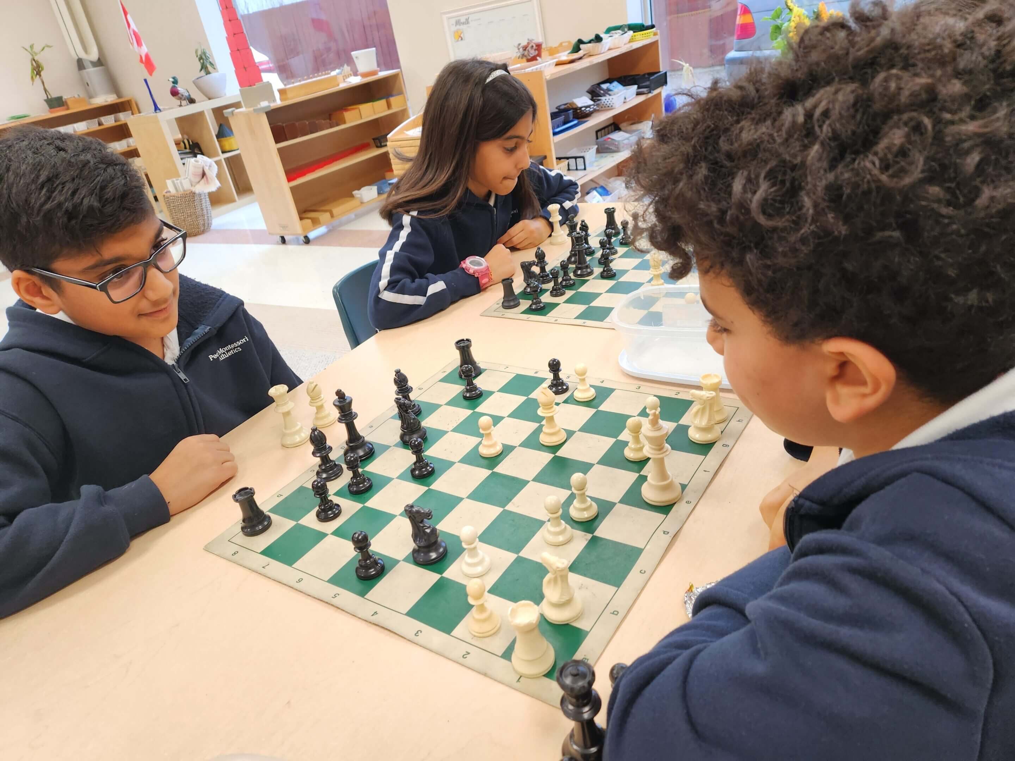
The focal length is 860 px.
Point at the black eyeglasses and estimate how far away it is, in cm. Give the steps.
Pixel: (136, 271)
Endpoints: (37, 273), (185, 249)
Size in pixels = √((185 − 37)² + (273 − 249)²) = 150 px
Real size ≈ 16.0 cm
Depth = focal length × real size ÷ size in pixels = 860 × 16.0 ÷ 150 = 91.7 cm
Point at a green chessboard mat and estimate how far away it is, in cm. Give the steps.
Pixel: (493, 517)
Endpoints: (209, 549), (721, 464)
Size in pixels = √((721 − 209)² + (549 − 464)²) = 519 px
Real size ≈ 46.1 cm
Depth = focal length × real size ÷ size in pixels = 860 × 46.1 ÷ 519 = 76.4 cm
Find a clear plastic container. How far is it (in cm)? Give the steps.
Pixel: (666, 335)
Endpoints: (627, 295), (724, 388)
Size in pixels = √((724 − 627)² + (388 − 295)²) = 134 px
Real size ≈ 15.0 cm
Depth = focal length × real size ÷ size in pixels = 860 × 15.0 ÷ 134 = 96.3 cm
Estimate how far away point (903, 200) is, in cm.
44.7
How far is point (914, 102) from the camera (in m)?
0.450
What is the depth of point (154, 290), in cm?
92.1
